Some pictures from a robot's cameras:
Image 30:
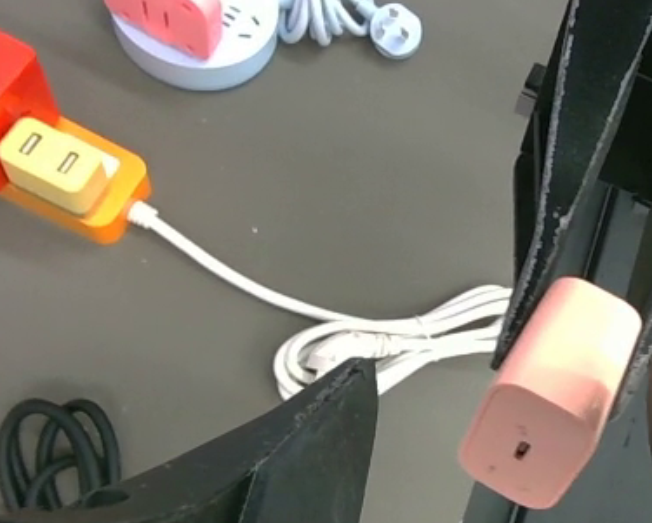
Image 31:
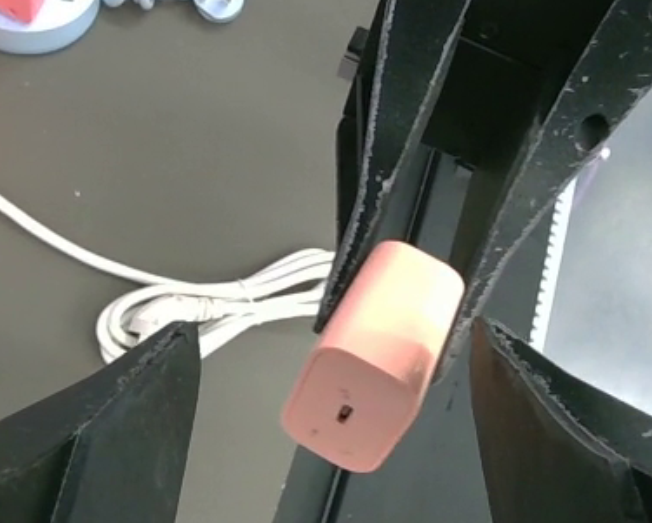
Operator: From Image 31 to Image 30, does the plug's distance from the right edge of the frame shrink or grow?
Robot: shrink
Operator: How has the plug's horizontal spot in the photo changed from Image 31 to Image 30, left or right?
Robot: right
